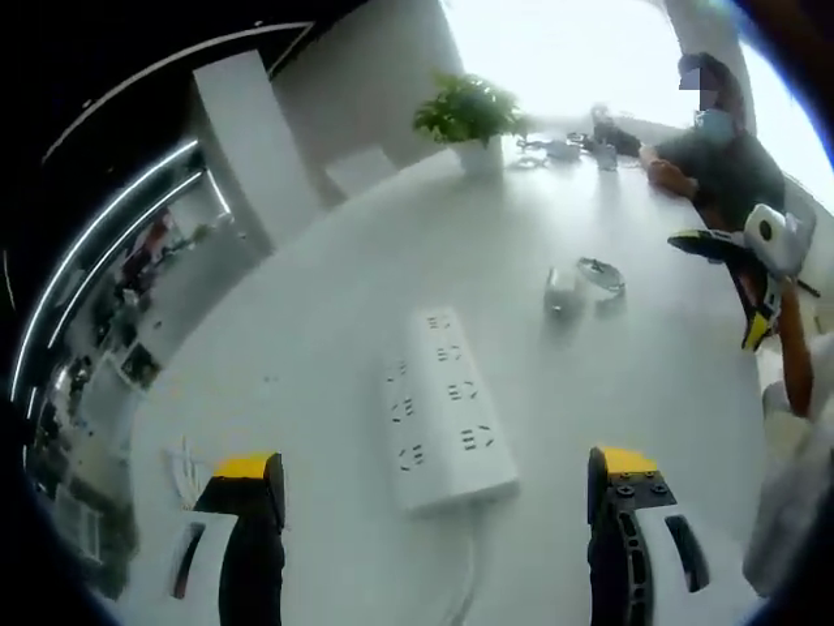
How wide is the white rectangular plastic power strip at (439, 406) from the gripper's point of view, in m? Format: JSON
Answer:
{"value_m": 0.091}
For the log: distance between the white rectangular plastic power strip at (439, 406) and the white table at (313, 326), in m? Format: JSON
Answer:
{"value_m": 0.276}
